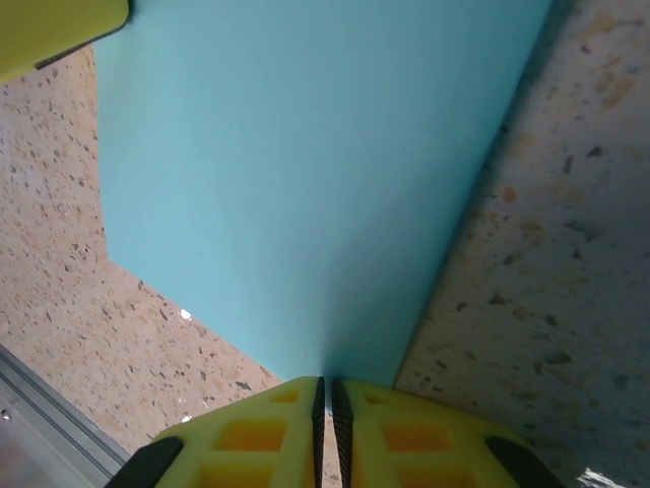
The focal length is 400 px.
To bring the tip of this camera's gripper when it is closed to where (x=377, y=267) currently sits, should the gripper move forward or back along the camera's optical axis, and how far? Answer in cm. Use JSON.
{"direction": "back", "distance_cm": 1.9}

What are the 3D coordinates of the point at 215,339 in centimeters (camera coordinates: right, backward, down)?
(-3.1, -11.3, 2.6)

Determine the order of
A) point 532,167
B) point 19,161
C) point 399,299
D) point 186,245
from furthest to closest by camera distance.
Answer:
point 19,161 → point 186,245 → point 399,299 → point 532,167

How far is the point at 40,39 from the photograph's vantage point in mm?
67

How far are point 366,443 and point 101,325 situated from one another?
0.428 ft

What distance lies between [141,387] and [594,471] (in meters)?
0.15

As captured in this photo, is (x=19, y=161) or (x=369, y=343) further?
(x=19, y=161)

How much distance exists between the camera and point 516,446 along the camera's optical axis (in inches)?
2.34

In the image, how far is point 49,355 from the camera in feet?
0.67

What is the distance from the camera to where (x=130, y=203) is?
0.11 m

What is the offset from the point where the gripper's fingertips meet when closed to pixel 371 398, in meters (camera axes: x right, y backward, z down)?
(0.007, 0.016, -0.006)

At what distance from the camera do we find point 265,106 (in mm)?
75

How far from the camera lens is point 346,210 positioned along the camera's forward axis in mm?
73

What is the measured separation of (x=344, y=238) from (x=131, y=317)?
0.316 ft

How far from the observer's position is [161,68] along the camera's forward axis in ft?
0.28

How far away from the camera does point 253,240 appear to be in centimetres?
9.0

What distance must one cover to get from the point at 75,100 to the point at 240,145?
58 mm

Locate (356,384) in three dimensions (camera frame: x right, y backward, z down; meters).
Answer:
(0.006, -0.083, 0.028)

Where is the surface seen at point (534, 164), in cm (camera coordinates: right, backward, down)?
(2.8, -5.3, -1.1)

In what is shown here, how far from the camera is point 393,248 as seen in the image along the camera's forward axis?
0.07 metres

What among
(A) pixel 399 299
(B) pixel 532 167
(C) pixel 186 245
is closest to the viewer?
(B) pixel 532 167

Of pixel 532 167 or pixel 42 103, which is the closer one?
pixel 532 167

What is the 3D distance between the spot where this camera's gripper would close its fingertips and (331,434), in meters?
0.01

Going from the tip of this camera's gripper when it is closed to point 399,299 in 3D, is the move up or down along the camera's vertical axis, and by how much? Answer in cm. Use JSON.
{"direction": "up", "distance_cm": 2.5}

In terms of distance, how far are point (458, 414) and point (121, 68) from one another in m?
0.10

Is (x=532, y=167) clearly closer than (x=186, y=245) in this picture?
Yes

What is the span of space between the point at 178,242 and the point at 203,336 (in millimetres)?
29
